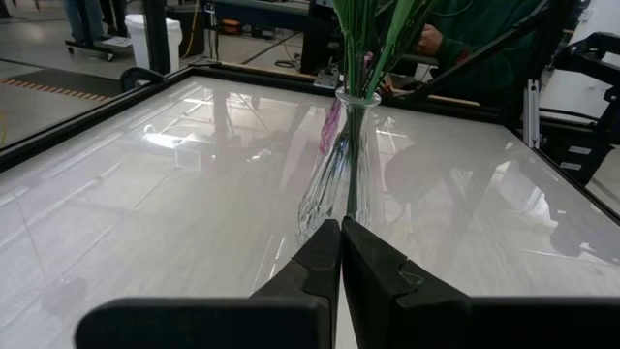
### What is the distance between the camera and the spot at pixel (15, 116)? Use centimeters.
246.6 centimeters

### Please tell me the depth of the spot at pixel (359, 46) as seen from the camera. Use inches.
8.1 inches

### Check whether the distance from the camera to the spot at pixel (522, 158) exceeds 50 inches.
nope

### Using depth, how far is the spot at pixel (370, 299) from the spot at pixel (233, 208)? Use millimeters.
297 millimeters

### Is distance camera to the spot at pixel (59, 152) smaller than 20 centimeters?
nope

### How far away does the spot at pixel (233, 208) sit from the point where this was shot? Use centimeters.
35.0 centimeters

